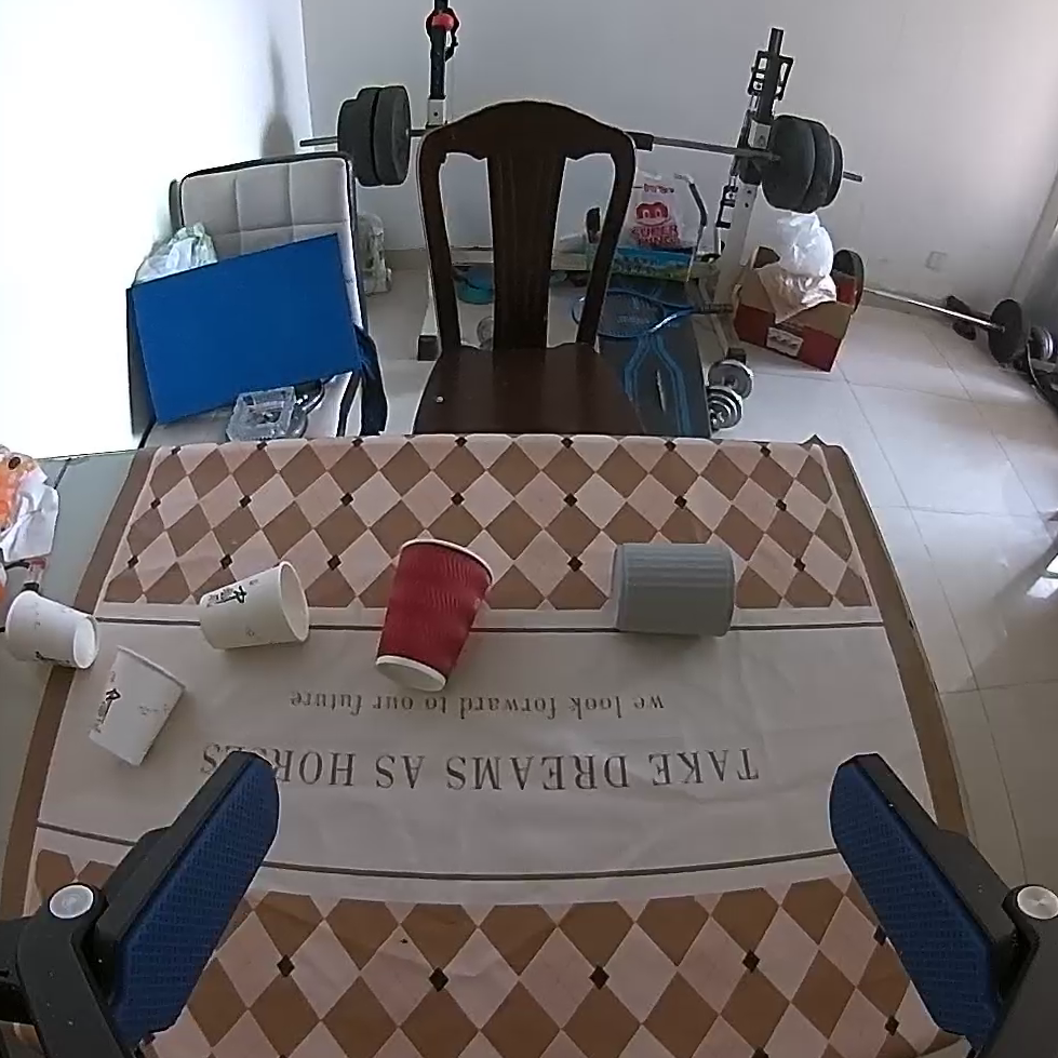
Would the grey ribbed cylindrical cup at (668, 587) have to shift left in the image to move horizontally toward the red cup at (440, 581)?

yes

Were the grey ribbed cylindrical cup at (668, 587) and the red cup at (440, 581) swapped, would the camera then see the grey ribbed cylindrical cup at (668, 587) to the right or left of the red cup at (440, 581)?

left

